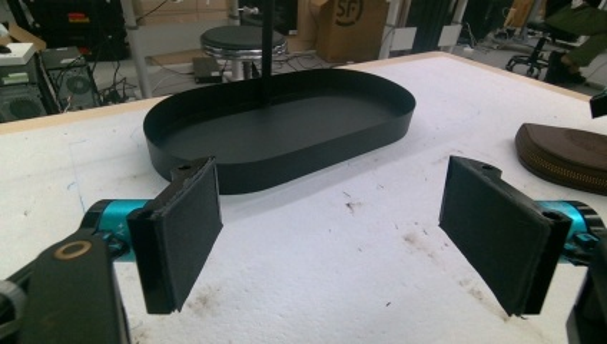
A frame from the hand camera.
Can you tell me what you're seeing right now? I see my two dark gripper fingers over a white tabletop with a black oval tray and a brown zipped case on it, and a cluttered room with a stool, a box and cables behind.
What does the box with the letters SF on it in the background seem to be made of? Brown cardboard
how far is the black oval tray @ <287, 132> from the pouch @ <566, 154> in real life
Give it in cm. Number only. 26.7
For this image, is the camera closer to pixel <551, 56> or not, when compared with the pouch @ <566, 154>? No.
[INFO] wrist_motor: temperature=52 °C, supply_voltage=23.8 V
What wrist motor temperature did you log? 52 °C
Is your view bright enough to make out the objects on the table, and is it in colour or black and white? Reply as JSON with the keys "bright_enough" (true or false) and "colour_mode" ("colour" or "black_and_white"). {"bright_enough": true, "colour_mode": "colour"}
